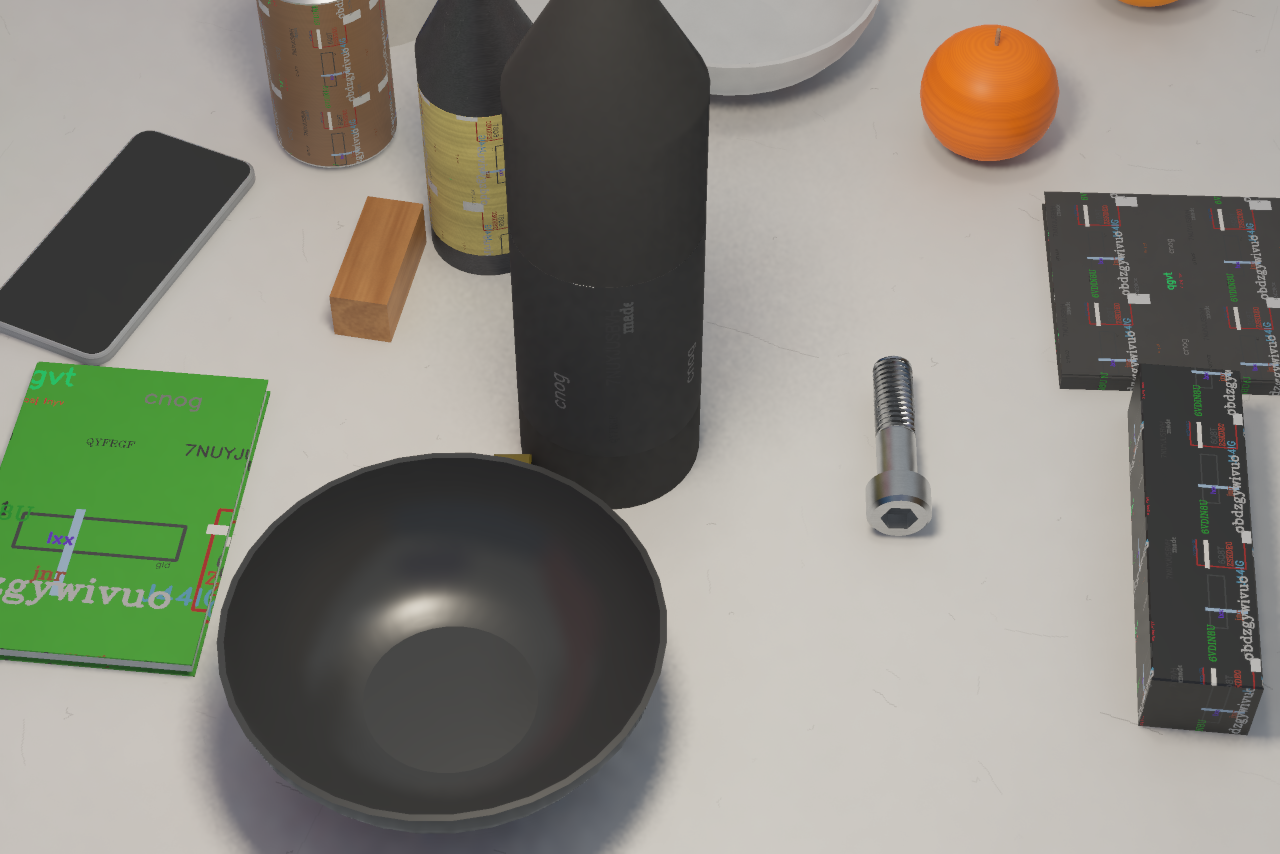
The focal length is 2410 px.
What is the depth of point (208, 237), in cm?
126.8
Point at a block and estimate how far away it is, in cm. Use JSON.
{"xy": [378, 269], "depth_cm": 121.9}
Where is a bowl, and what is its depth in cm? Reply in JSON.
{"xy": [442, 641], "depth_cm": 110.1}
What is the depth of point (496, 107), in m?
1.167
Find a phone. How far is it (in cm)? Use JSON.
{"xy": [121, 246], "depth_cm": 125.7}
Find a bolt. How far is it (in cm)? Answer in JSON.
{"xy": [896, 454], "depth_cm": 114.5}
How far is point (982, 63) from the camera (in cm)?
126.2
